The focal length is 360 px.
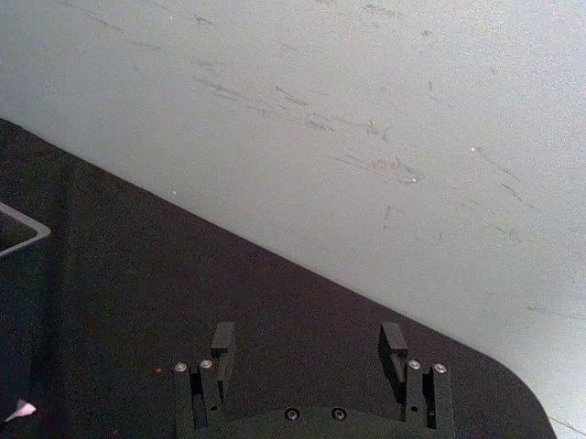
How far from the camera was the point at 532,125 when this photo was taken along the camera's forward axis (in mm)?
334

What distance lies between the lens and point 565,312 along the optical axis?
0.39 metres

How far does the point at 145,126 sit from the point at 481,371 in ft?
1.59

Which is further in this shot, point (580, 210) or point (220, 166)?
point (220, 166)

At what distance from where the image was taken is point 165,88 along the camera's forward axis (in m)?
0.42

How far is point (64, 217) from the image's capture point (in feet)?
1.21

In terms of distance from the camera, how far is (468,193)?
0.37m

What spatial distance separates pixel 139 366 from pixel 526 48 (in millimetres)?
414

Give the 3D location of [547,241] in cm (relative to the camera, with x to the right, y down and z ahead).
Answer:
(26.4, 2.3, 36.8)

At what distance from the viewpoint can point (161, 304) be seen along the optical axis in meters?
0.32

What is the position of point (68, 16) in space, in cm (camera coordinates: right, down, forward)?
(-26.5, -24.2, 42.5)

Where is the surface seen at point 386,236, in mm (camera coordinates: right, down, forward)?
(110, 19, 415)

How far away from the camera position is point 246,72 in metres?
0.39

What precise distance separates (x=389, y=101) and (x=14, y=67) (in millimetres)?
484

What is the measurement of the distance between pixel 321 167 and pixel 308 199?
4.2cm

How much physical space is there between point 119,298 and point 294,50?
29.2cm

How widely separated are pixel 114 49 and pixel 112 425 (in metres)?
0.40

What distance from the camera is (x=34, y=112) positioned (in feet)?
1.61

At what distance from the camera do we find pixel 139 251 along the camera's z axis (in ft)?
1.20

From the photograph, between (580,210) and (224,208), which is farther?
(224,208)
